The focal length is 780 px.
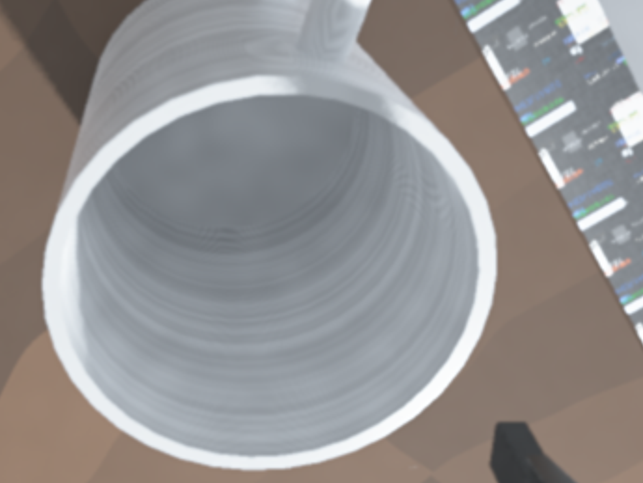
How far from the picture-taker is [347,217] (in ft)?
0.72

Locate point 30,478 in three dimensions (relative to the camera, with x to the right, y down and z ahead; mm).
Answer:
(-106, 87, 284)

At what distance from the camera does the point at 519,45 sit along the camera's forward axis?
37.04 inches

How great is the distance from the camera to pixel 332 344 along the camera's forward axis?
0.613 feet

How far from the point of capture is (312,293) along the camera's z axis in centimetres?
20.6

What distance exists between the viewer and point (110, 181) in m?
0.22

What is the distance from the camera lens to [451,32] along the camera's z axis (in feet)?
0.76

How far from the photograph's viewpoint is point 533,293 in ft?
0.93

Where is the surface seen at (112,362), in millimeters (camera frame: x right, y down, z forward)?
(-42, 25, 158)

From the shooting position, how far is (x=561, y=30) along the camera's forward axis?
37.09 inches

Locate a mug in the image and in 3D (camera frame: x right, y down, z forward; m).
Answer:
[265, 211], at (-0.018, -0.009, 0.245)
